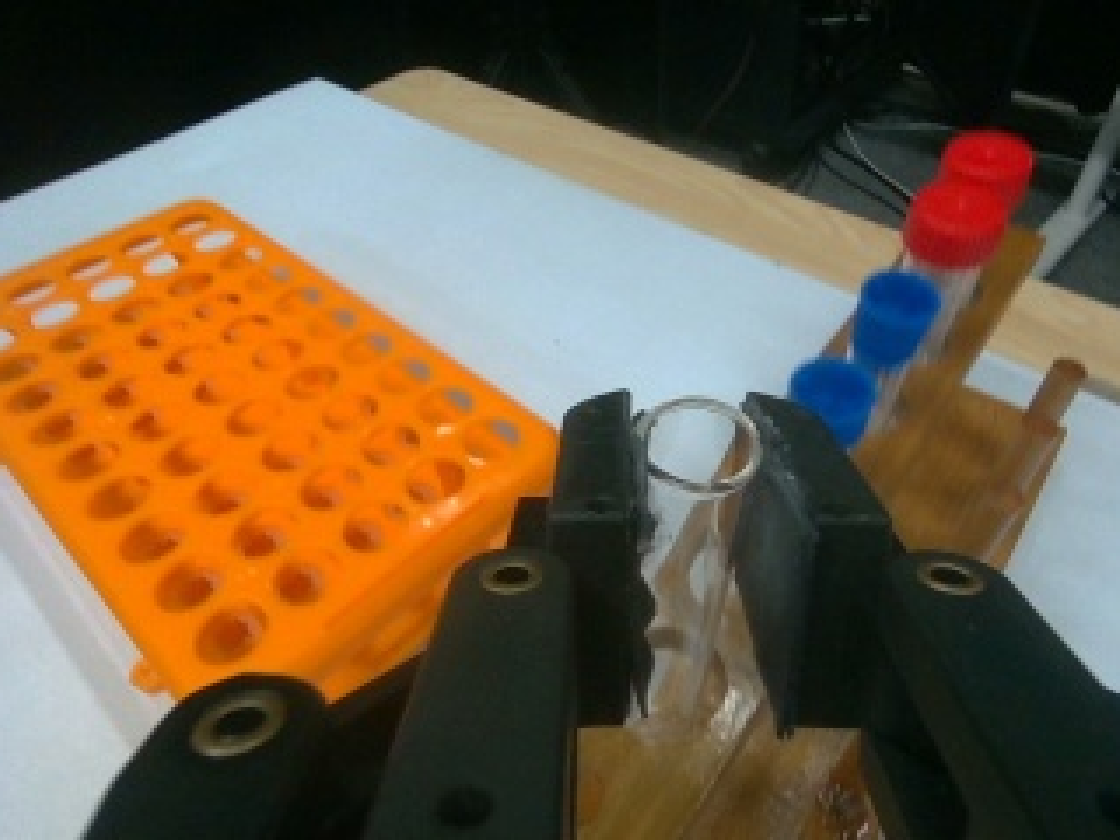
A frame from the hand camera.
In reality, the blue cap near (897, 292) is 0.6 in wide.
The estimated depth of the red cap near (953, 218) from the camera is 6.6 in.
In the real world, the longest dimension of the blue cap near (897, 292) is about 0.8 in.
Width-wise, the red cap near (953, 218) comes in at 0.8 in.
